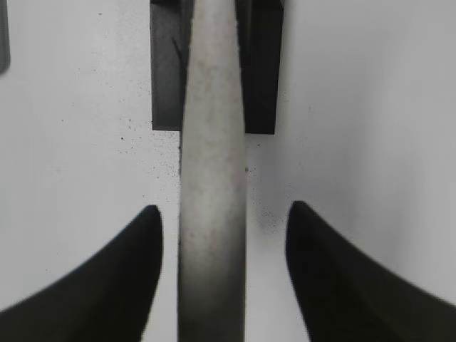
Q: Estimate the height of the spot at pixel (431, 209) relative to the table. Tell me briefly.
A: Its height is 0.0 cm.
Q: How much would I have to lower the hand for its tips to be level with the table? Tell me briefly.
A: The drop is 11.5 cm.
